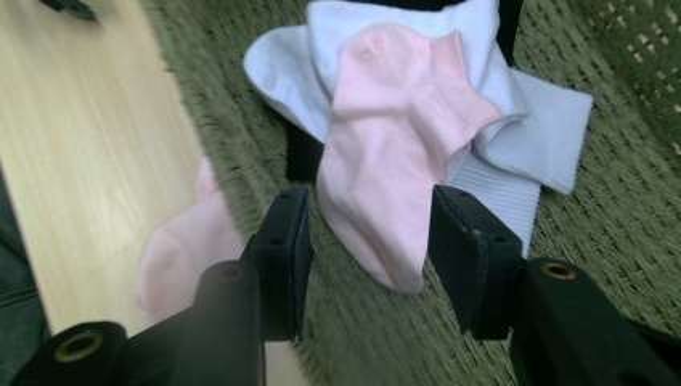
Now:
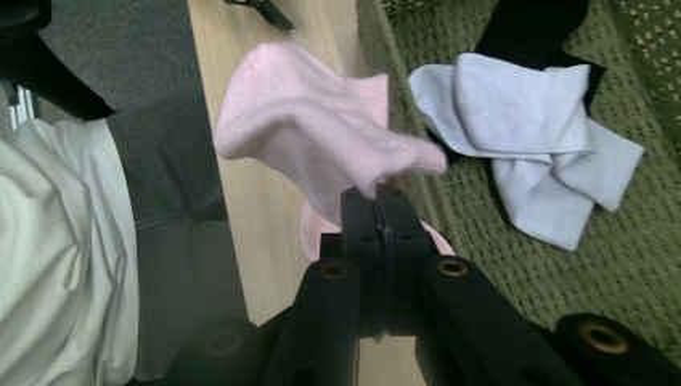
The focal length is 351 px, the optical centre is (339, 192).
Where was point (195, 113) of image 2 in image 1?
hidden
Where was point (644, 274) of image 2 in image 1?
[626, 273]
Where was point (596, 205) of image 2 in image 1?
[544, 188]
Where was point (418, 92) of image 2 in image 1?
[269, 72]
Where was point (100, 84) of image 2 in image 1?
out of view
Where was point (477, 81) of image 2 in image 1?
[342, 39]
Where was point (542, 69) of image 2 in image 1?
[436, 10]
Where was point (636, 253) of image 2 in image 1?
[610, 245]
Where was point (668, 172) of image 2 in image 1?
[632, 127]
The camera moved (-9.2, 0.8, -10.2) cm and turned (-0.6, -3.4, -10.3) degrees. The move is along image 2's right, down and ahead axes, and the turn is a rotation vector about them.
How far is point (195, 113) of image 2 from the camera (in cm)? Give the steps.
In image 1: hidden, so can't triangulate
Estimated depth ≈ 47.1 cm
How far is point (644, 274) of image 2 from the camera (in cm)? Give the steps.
In image 1: (626, 273)
Lens distortion: small
With the camera's turn undone = (626, 273) rotated by (0.6, 3.4, 10.3) degrees = (641, 327)
Parallax in y = 327 − 274 = 53 px
Pixels from centre = 327 − 192 = 135 px
Depth = (focal length × move down − pixels from centre × move ahead) ÷ parallax = (351 × 0.8 − 135 × (-10.2)) ÷ 53 = (280.8 − (-1377)) ÷ 53 = 1657.8 ÷ 53 = 31.3 cm
